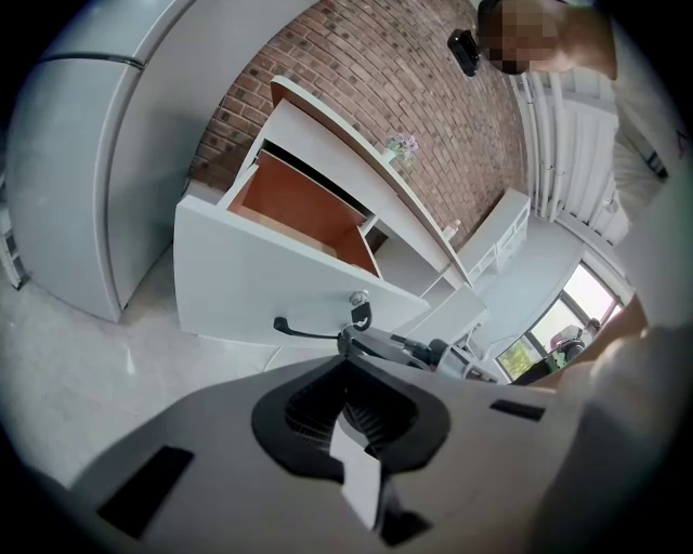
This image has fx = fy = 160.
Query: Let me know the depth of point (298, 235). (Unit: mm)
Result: 400 millimetres or so.
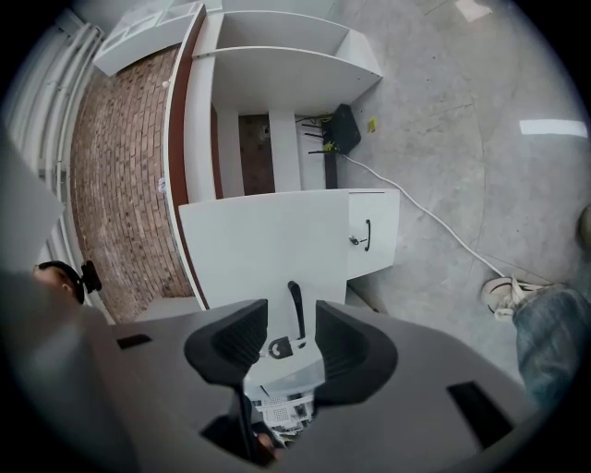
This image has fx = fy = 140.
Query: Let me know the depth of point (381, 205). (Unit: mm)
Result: 457 millimetres or so.
